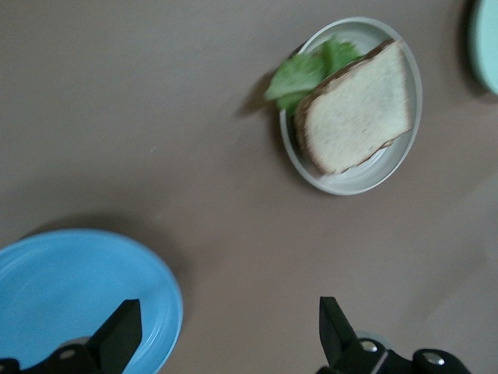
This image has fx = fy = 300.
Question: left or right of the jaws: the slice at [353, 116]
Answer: right

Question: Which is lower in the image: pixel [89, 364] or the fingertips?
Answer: pixel [89, 364]

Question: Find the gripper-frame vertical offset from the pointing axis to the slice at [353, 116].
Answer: up: 12.7 cm

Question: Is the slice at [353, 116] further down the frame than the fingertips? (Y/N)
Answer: N

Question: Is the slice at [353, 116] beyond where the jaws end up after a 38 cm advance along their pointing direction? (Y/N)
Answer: N

